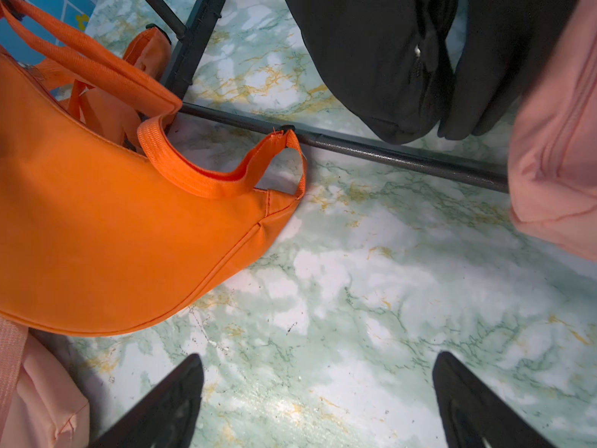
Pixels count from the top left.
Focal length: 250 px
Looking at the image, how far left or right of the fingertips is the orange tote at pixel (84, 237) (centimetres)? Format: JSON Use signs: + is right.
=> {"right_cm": -17.3}
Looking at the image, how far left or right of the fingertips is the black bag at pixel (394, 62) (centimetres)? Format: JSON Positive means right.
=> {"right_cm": 4.7}
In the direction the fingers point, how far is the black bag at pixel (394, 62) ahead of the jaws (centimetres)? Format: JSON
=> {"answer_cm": 11.1}
